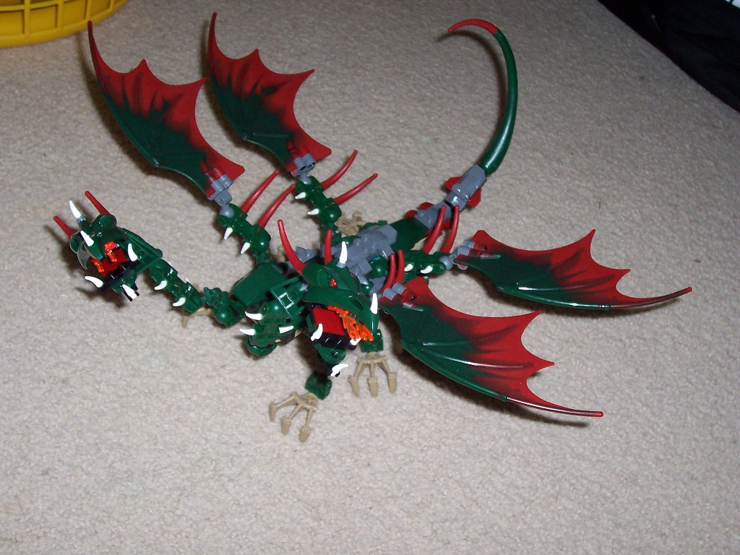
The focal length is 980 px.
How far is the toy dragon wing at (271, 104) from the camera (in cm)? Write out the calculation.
Edges: (207, 62), (331, 152)
True span ≈ 11.1 cm
Span in the image = √((331 - 207)² + (152 - 62)²) = 153 px
Depth = focal length × true span / span in the image = 980 × 11.1 / 153 = 71.1 cm
